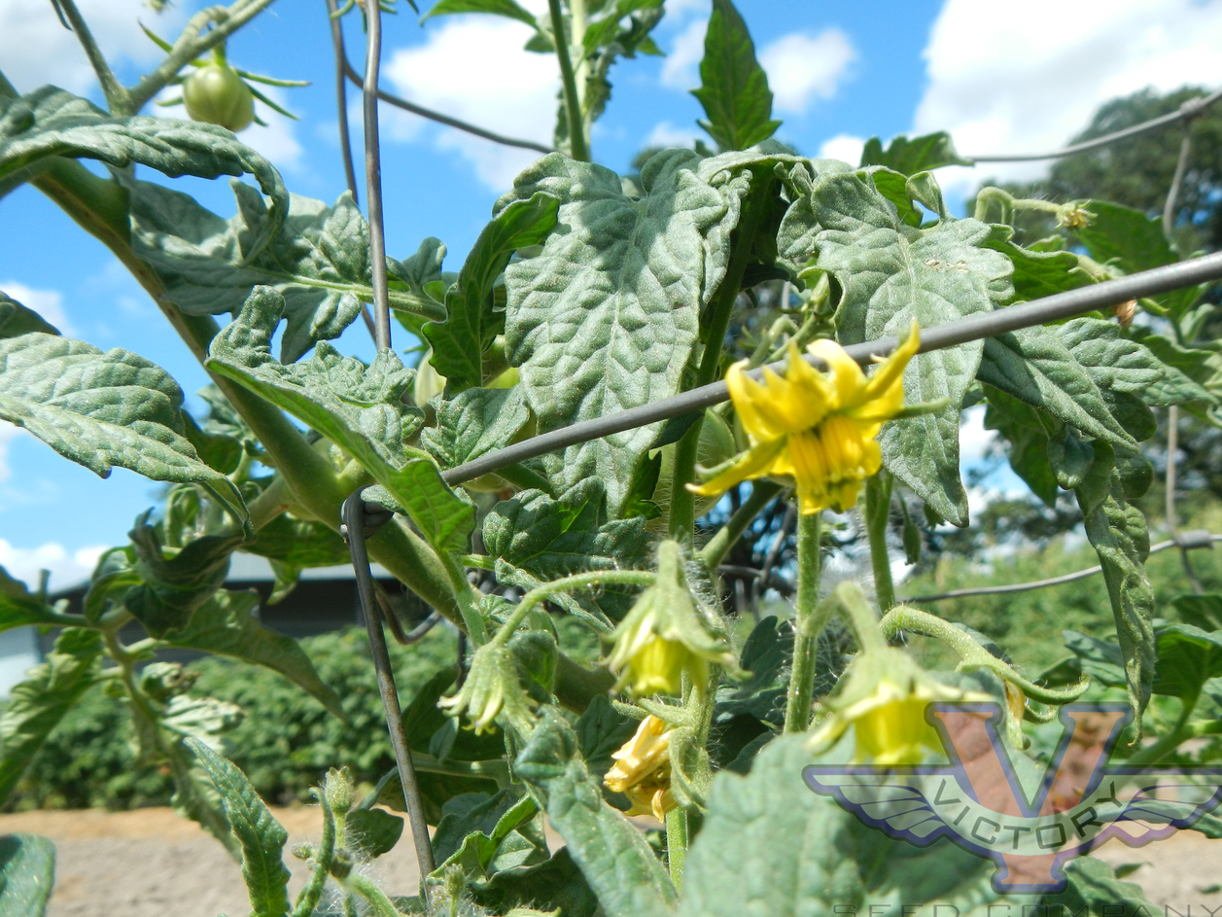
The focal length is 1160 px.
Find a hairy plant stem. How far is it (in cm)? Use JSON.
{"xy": [259, 412], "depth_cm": 20.8}
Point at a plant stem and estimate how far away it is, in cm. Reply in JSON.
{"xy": [714, 354], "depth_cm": 19.4}
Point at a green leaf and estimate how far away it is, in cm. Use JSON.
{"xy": [614, 299], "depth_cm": 17.3}
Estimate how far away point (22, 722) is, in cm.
30.3
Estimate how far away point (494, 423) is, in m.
0.18
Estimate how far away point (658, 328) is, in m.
0.17
